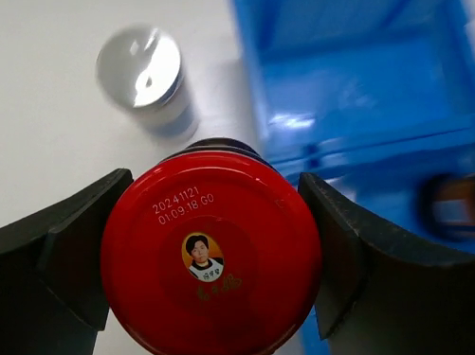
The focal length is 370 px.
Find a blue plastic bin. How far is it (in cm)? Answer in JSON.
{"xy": [373, 98], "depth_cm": 40.1}
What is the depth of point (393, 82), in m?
0.404
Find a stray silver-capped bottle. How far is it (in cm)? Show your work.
Position in the image: (138, 63)
Edge pixels: (108, 95), (184, 76)
Size in pixels = √((184 - 108)² + (95 - 76)²) = 78 px
True size ≈ 5.4 cm
Distance from the camera = focal length × true size / size in pixels = 370 × 5.4 / 78 = 25.6 cm
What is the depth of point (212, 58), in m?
0.414
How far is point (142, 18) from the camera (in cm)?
42.5
